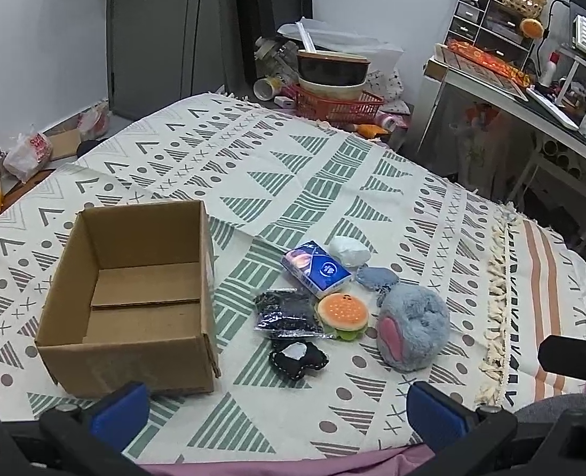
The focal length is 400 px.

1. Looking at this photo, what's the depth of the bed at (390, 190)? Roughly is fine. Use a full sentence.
The bed at (390, 190) is at a depth of 68 cm.
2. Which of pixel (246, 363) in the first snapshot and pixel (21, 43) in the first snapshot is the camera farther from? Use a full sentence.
Of the pair pixel (246, 363) in the first snapshot and pixel (21, 43) in the first snapshot, the one farther out is pixel (21, 43) in the first snapshot.
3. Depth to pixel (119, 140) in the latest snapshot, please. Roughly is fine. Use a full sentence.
The range from the camera to pixel (119, 140) in the latest snapshot is 70 cm.
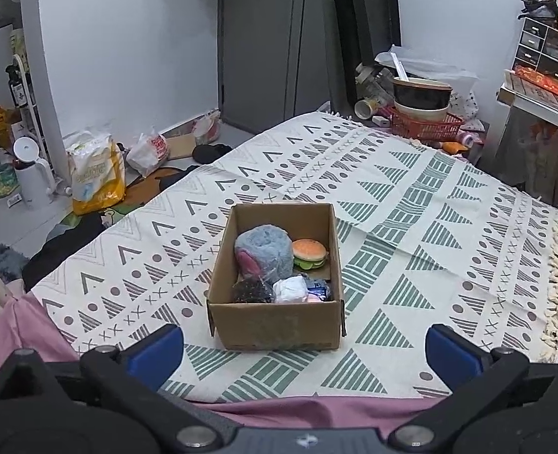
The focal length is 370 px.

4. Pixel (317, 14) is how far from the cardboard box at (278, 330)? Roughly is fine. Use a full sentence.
As the crow flies, the cardboard box at (278, 330) to pixel (317, 14) is 137 cm.
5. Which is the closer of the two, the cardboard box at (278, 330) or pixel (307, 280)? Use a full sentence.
Comparing the cardboard box at (278, 330) with pixel (307, 280), the nearer to the camera is the cardboard box at (278, 330).
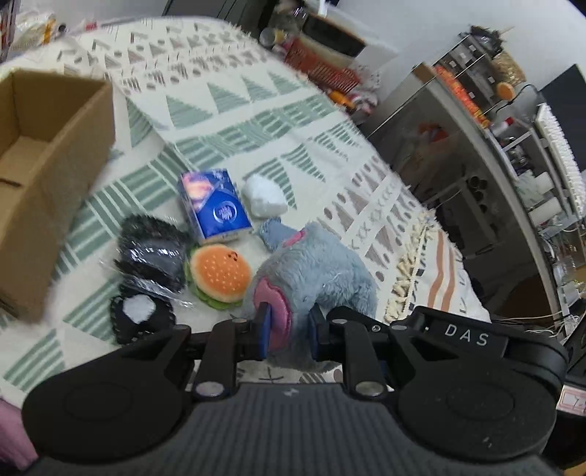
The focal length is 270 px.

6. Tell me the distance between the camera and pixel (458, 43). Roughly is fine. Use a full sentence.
The distance between the camera and pixel (458, 43) comes out to 52 cm.
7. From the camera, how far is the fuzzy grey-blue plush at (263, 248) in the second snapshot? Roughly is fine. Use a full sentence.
The fuzzy grey-blue plush at (263, 248) in the second snapshot appears at a camera distance of 51 cm.
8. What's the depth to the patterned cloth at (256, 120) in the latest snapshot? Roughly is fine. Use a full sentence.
The camera sees the patterned cloth at (256, 120) in the latest snapshot at a depth of 39 cm.
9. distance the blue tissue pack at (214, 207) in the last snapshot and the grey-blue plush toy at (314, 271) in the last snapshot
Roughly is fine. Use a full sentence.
The blue tissue pack at (214, 207) in the last snapshot and the grey-blue plush toy at (314, 271) in the last snapshot sit about 13 cm from each other.
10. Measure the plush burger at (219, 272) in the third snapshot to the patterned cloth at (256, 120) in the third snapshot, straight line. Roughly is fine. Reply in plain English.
Straight-line distance, the plush burger at (219, 272) in the third snapshot to the patterned cloth at (256, 120) in the third snapshot: 27 cm.
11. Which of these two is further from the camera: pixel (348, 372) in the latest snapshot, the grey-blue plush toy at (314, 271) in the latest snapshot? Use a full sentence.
Out of pixel (348, 372) in the latest snapshot and the grey-blue plush toy at (314, 271) in the latest snapshot, the one further from the camera is the grey-blue plush toy at (314, 271) in the latest snapshot.
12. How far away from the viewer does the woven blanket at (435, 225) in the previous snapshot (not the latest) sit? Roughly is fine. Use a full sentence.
The estimated depth of the woven blanket at (435, 225) in the previous snapshot (not the latest) from the camera is 64 cm.
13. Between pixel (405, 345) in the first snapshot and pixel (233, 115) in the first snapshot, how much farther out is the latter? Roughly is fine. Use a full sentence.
Behind pixel (405, 345) in the first snapshot, at a greater camera distance, sits pixel (233, 115) in the first snapshot, by 41 cm.
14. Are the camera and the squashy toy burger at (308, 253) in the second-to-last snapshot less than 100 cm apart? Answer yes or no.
Yes
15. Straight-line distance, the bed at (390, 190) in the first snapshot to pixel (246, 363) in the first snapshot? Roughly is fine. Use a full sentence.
The distance of the bed at (390, 190) in the first snapshot from pixel (246, 363) in the first snapshot is about 41 cm.
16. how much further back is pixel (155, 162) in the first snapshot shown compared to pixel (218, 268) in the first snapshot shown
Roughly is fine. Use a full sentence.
Behind pixel (218, 268) in the first snapshot shown, at a greater camera distance, sits pixel (155, 162) in the first snapshot shown, by 16 cm.
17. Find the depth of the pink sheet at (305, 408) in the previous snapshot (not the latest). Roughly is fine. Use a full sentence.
The distance between the camera and the pink sheet at (305, 408) in the previous snapshot (not the latest) comes out to 38 cm.
